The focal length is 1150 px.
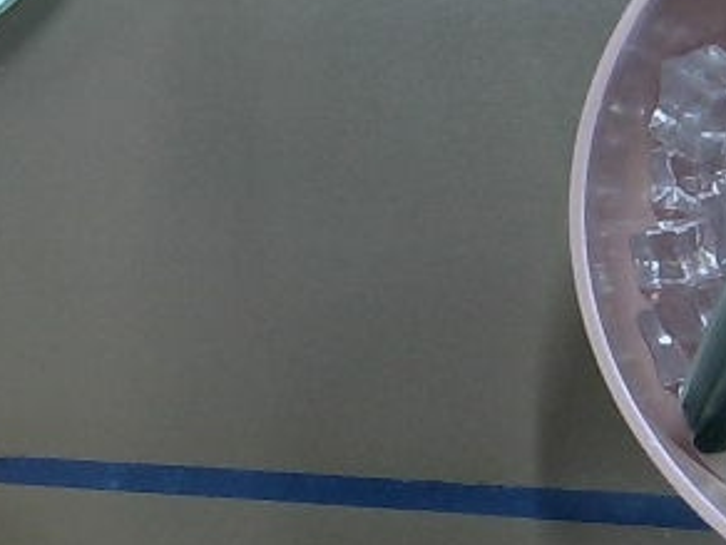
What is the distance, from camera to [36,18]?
41.1 cm

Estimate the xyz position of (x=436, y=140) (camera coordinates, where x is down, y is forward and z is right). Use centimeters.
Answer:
(-4.4, 38.9, 2.4)

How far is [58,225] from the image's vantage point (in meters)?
0.402

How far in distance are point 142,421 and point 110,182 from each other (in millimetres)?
85

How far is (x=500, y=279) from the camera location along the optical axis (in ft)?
1.252

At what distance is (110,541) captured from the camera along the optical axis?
1.268 feet

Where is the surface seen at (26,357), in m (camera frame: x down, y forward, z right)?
(0.030, 0.398, -0.119)

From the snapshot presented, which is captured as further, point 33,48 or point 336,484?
point 33,48

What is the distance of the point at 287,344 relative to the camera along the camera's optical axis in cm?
38.7

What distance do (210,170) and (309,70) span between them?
4.8 centimetres

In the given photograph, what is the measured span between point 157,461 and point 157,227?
0.081 metres

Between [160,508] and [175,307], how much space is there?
0.226 feet

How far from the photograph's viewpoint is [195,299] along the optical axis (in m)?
0.393

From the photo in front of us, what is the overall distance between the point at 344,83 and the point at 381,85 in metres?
0.013

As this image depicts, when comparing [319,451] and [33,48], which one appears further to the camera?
[33,48]

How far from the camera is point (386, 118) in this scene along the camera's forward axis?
0.392 m

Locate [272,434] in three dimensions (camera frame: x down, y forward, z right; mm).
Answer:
(54, 384, -31)

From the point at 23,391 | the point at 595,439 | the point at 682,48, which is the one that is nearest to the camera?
the point at 682,48

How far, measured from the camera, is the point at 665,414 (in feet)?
0.985

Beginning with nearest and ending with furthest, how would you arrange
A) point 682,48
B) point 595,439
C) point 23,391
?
point 682,48
point 595,439
point 23,391

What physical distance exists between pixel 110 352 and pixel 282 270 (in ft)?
0.219

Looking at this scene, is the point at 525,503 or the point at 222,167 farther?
the point at 222,167

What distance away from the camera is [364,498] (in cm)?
37.8
